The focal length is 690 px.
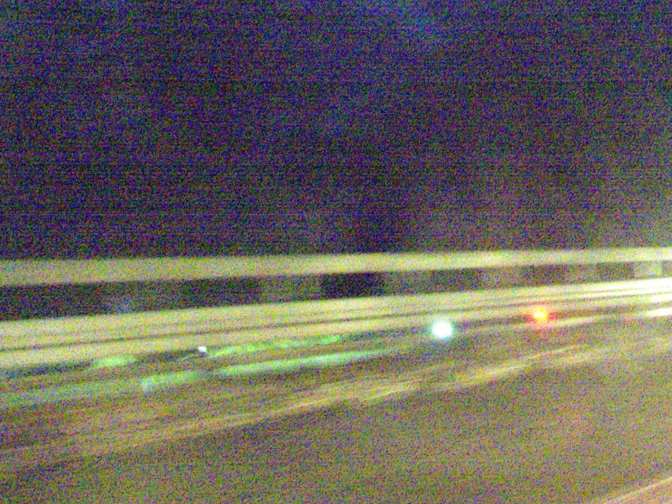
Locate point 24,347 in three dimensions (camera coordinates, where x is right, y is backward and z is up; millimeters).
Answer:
(-14951, -36528, -4428)

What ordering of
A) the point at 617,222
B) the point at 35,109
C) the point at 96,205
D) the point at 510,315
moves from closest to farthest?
the point at 510,315
the point at 35,109
the point at 96,205
the point at 617,222

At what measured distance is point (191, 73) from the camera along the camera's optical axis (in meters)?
20.0

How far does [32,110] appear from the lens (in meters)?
11.7

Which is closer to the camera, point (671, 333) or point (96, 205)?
point (671, 333)

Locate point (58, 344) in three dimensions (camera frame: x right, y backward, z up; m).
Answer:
(-13.41, -36.52, -4.34)

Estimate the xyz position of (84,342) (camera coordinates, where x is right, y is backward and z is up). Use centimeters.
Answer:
(-1211, -3639, -426)

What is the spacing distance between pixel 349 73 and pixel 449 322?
14.5 meters

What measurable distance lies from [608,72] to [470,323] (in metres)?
11.7

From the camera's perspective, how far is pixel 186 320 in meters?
5.72

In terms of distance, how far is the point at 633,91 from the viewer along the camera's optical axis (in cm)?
1656

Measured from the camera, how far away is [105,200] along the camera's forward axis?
1841 cm

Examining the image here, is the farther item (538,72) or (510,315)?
(538,72)

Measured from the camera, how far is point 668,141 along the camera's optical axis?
16.4 meters

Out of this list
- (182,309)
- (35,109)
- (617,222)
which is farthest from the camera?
(617,222)

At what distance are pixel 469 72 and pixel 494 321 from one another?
8066 millimetres

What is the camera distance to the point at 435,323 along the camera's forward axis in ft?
24.9

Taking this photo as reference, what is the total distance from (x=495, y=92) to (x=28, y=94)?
10.3 meters

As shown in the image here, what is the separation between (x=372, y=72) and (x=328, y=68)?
3.34 metres

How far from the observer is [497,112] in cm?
1789

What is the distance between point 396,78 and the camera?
17.8m

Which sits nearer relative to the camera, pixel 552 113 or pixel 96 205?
pixel 552 113

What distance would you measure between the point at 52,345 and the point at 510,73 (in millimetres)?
28534
